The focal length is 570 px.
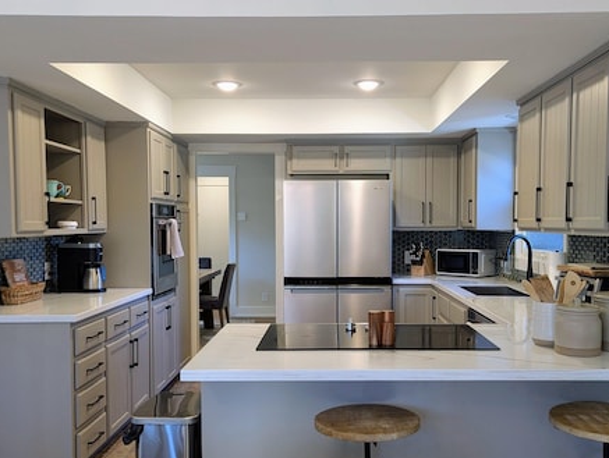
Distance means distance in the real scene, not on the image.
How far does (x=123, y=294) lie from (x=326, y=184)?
186cm

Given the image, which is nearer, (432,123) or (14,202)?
(14,202)

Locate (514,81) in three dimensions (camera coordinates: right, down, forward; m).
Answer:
(1.12, -0.78, 3.00)

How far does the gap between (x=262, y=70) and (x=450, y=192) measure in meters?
2.17

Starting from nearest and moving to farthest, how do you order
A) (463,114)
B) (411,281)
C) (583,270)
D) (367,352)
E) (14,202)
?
(367,352), (583,270), (14,202), (463,114), (411,281)

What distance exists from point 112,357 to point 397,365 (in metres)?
2.24

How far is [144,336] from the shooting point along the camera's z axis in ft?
13.5

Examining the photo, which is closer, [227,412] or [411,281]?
[227,412]

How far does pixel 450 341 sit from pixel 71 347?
199 centimetres

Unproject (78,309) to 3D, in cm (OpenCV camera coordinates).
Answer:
(-126, 46, 320)

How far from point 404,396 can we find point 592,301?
0.82 m

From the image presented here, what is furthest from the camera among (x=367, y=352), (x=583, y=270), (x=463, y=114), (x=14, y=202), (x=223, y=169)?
(x=223, y=169)

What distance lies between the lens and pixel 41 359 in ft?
9.85

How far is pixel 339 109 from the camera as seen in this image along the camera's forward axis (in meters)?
4.71

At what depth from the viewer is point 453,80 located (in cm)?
378

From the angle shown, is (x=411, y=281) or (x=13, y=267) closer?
(x=13, y=267)

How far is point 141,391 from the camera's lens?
13.2ft

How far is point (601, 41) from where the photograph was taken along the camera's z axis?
230 centimetres

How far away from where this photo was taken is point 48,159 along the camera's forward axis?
391cm

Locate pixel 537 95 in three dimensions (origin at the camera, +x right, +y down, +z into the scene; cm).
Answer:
(133, -76, 320)

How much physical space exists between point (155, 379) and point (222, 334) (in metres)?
2.12

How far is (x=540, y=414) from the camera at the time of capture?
6.82 ft

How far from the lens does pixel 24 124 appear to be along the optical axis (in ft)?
10.5
